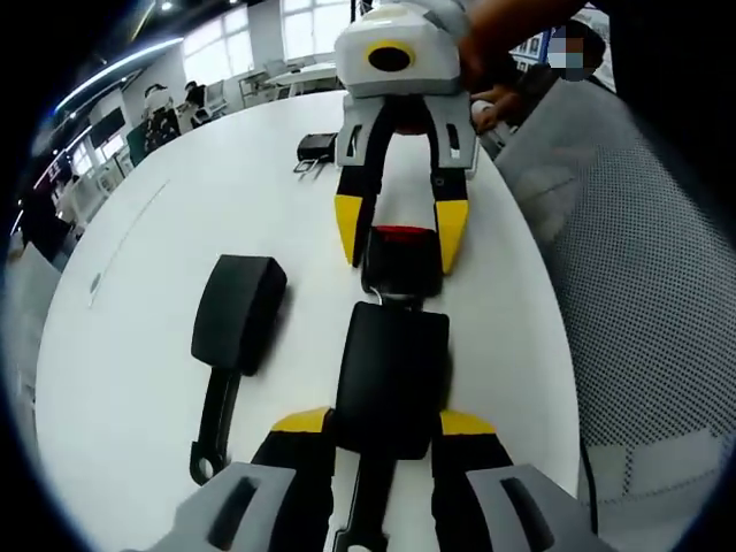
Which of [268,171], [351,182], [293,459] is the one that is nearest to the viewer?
[293,459]

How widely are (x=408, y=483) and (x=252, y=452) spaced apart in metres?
0.087

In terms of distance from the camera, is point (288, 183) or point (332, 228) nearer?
point (332, 228)

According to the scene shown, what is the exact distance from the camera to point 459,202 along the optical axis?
0.137 m

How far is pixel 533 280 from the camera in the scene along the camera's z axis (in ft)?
0.524

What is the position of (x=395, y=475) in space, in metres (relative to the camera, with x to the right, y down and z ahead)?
(0.008, 0.092, 0.099)

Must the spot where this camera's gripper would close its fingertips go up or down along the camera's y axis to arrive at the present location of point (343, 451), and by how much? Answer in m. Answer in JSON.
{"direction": "down", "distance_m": 0.022}

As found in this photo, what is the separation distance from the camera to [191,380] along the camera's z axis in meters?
0.122

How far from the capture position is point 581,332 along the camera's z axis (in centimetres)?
14.4

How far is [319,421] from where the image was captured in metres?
0.090

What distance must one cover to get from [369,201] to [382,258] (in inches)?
1.69

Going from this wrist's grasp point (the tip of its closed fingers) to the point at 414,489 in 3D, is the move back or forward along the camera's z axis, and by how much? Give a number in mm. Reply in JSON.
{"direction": "back", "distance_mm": 21}

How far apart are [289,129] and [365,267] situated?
0.360 meters

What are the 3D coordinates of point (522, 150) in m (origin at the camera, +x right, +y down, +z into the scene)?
(0.175, -0.177, 0.223)

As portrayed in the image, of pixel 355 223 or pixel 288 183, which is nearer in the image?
pixel 355 223

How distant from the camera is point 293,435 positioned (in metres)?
0.080

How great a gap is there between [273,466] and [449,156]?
18.1cm

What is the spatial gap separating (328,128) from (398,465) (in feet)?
1.384

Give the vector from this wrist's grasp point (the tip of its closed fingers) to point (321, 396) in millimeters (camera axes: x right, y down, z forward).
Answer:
(-35, -3, 7)

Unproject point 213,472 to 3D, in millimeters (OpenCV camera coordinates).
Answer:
(-99, 105, 90)

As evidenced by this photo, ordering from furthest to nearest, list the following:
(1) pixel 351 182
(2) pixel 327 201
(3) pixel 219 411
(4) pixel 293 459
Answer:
(2) pixel 327 201 > (1) pixel 351 182 > (3) pixel 219 411 > (4) pixel 293 459

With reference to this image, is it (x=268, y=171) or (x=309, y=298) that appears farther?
(x=268, y=171)

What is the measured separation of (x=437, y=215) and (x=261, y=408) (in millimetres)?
156

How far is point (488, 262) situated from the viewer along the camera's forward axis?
0.168 m

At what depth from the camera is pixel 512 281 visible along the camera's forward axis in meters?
0.159

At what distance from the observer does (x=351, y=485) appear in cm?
9.6

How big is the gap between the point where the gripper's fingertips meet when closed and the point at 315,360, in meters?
0.049
